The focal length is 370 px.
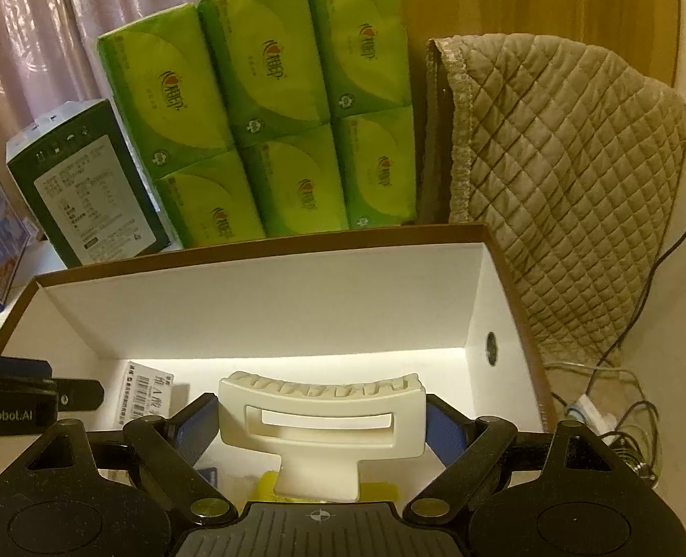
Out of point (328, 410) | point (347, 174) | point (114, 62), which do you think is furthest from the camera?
point (347, 174)

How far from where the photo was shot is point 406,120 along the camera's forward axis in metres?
0.33

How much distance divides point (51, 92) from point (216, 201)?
1353 mm

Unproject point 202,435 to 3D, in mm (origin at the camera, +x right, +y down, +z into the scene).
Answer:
(-45, 50, 107)

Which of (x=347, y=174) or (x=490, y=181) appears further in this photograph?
(x=490, y=181)

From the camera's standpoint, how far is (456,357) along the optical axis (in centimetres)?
26.8

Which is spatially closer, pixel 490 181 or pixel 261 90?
pixel 261 90

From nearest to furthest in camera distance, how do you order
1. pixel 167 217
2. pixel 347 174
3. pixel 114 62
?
pixel 114 62
pixel 167 217
pixel 347 174

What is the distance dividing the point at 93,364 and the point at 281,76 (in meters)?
0.30

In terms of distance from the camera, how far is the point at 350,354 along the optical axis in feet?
0.92

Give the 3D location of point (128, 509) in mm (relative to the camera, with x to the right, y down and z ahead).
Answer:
(-36, 38, 47)

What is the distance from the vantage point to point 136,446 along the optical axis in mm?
71

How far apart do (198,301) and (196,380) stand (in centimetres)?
7.9

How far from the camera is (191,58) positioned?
228mm

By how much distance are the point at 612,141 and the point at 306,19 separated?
1.306 ft

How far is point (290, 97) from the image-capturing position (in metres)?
0.28

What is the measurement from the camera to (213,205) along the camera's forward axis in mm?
309

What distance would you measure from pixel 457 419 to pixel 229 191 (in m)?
0.27

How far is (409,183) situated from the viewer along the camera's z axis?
37.2 cm

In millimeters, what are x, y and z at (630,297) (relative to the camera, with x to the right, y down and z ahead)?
(492, 19, 505)

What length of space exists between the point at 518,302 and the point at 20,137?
1.815 ft

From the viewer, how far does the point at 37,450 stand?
0.188ft

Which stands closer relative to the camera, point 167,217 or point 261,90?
point 261,90
